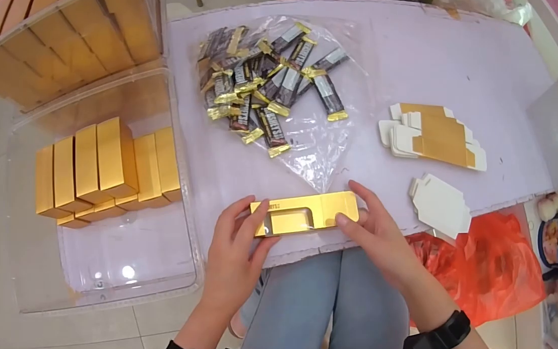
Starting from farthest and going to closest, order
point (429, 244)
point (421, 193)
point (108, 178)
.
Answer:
point (429, 244) → point (421, 193) → point (108, 178)

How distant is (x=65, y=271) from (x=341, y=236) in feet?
1.438

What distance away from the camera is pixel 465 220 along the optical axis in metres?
0.446

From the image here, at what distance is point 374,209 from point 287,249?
13.2cm

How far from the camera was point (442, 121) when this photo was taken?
0.494 metres

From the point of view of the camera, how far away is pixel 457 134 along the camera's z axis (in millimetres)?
489

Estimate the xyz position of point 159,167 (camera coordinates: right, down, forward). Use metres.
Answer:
(-0.160, -0.013, 0.397)

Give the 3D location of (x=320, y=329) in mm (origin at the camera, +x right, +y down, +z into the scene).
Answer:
(69, 252, 458)

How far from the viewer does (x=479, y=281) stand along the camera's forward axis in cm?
82.2

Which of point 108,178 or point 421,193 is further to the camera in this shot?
point 421,193

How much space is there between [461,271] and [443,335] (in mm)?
718

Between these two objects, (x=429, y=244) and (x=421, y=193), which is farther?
(x=429, y=244)

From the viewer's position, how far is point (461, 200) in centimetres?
45.3

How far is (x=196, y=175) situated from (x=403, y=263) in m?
0.306

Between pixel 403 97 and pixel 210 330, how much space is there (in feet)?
1.576

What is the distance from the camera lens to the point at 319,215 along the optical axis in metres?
0.408

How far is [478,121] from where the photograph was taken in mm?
515

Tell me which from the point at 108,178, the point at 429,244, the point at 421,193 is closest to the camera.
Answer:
the point at 108,178

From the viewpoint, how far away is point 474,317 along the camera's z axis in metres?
0.755

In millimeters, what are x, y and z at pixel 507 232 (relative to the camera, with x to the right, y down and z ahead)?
(787, 165, 836)

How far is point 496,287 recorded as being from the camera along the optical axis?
2.454 ft

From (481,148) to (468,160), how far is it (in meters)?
0.047
